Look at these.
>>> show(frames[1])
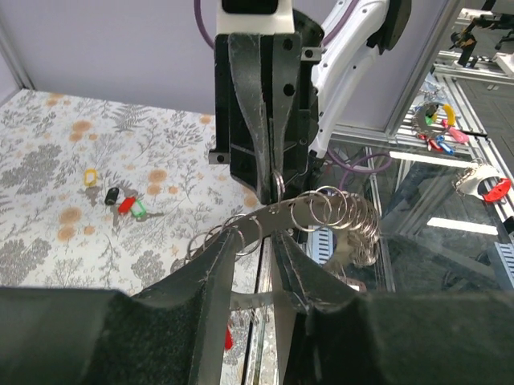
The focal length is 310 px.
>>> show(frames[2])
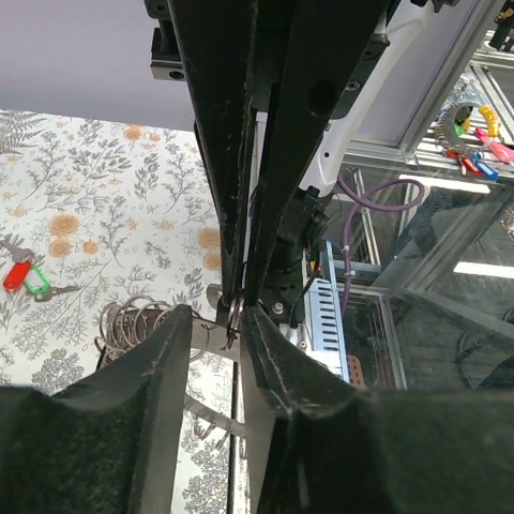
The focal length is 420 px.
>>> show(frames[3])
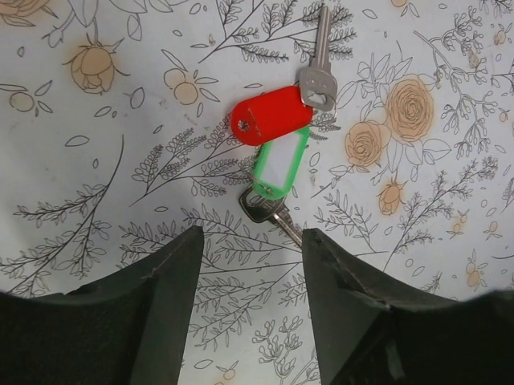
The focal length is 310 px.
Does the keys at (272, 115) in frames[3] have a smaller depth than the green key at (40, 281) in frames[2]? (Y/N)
Y
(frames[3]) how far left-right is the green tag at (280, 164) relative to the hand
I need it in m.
0.015 m to the right
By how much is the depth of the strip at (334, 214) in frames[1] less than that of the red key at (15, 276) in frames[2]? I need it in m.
0.338 m
